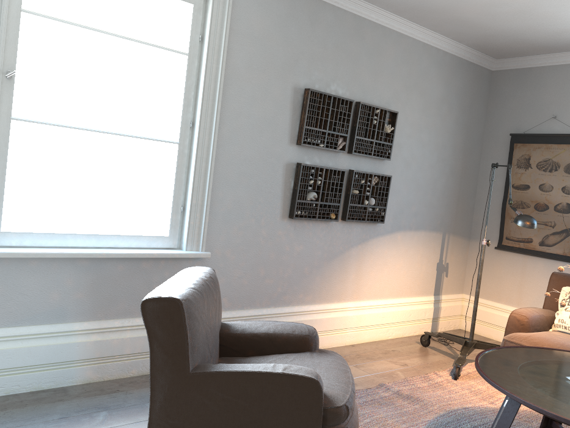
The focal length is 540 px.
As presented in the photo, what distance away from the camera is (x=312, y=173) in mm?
4039

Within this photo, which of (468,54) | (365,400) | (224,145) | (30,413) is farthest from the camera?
(468,54)

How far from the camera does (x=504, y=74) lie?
5366mm

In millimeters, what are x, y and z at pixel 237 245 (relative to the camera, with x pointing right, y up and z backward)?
(-326, -218, -3767)

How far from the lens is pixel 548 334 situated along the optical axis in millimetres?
3811

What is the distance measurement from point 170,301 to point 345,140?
2.45 metres

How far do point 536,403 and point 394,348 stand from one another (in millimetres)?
2315

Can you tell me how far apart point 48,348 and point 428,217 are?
11.3ft

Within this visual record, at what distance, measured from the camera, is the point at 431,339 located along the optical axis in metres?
5.04

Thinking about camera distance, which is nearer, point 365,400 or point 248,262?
point 365,400

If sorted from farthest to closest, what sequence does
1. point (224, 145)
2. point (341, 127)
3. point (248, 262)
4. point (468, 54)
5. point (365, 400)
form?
point (468, 54), point (341, 127), point (248, 262), point (224, 145), point (365, 400)

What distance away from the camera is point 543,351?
3153mm

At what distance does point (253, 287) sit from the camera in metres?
3.89

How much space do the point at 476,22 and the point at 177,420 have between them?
3.76 meters

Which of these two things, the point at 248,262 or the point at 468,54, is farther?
the point at 468,54

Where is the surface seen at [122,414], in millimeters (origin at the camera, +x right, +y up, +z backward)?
(-841, -1038, -2825)

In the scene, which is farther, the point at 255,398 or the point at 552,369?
the point at 552,369

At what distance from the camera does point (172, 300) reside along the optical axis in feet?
7.05

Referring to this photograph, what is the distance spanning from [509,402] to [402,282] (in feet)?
7.77

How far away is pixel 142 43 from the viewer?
321 cm

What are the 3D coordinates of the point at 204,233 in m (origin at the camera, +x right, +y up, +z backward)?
(-0.53, -0.13, -3.54)

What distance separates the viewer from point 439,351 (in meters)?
4.67

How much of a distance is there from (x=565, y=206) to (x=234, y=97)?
125 inches
